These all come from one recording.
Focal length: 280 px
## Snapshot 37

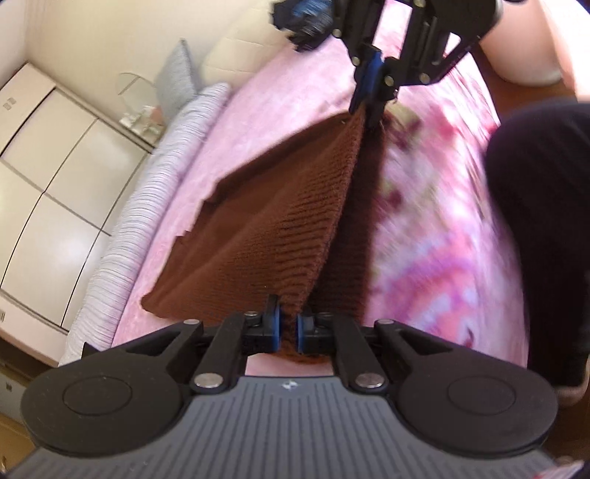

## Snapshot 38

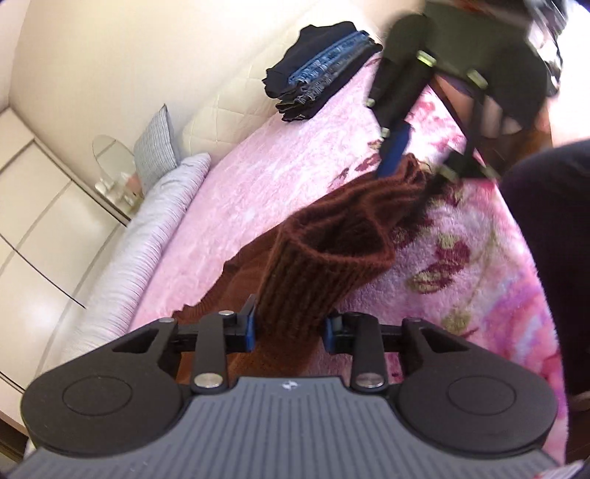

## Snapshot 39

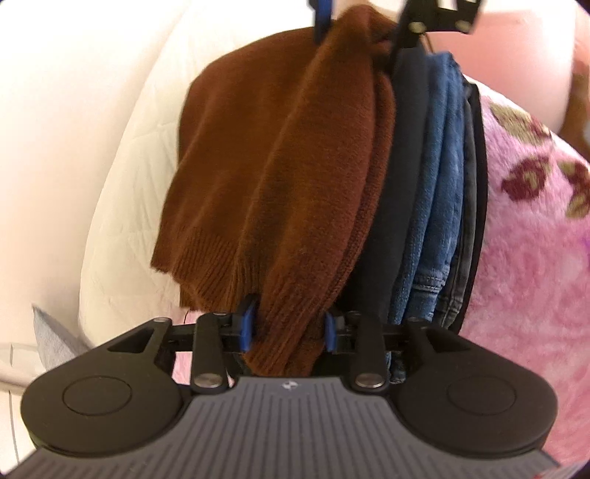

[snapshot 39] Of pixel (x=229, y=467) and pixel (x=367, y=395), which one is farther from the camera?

Of pixel (x=367, y=395) and pixel (x=229, y=467), the more remote from the camera is pixel (x=367, y=395).

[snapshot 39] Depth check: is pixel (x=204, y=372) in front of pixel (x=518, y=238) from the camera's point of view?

Yes.

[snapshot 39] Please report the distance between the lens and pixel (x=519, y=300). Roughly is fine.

The depth of pixel (x=519, y=300) is 10 inches.

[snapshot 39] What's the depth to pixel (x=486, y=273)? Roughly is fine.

The depth of pixel (x=486, y=273) is 11 inches.

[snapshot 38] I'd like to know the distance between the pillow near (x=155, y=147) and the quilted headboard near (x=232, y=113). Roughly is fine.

Going straight from the pillow near (x=155, y=147) to the quilted headboard near (x=232, y=113) covers 18 inches.

